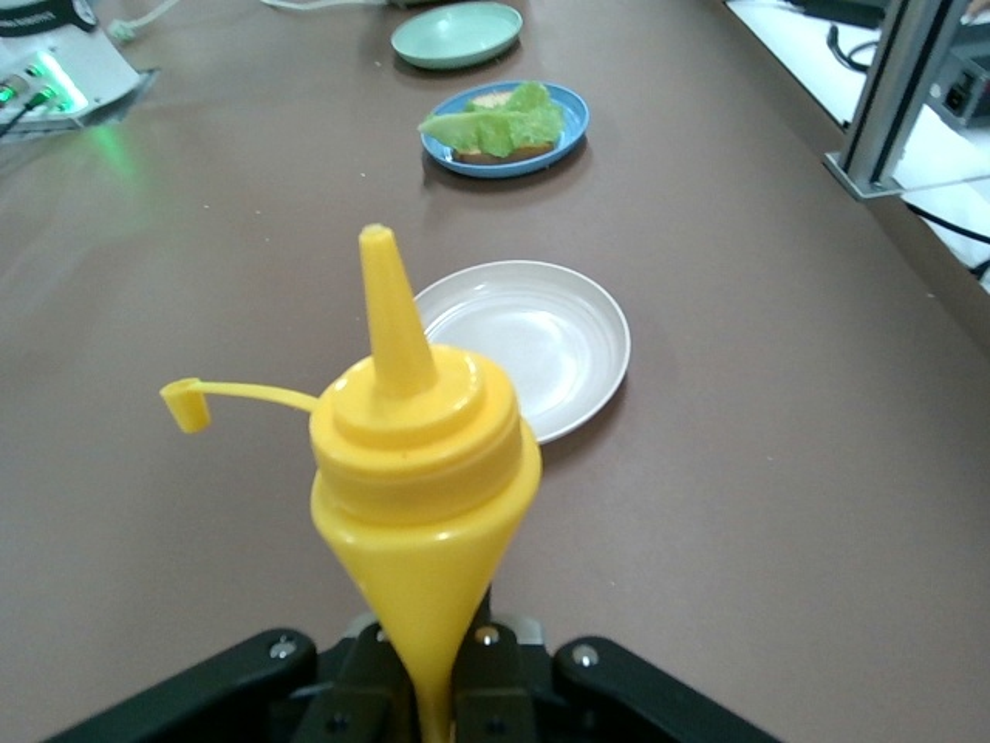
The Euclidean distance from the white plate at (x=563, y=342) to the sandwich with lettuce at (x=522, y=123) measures 30.7 centimetres.
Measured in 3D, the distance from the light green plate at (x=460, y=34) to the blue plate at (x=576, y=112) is 34.7 centimetres.
